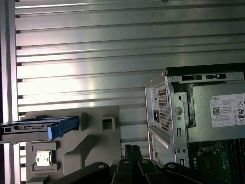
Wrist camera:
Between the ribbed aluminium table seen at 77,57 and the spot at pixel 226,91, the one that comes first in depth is the spot at pixel 226,91.
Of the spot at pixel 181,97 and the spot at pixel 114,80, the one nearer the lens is the spot at pixel 181,97.
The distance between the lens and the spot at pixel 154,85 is three hundred five millimetres.
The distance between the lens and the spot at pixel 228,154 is three hundred forty millimetres.
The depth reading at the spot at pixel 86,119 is three hundred fifty millimetres.
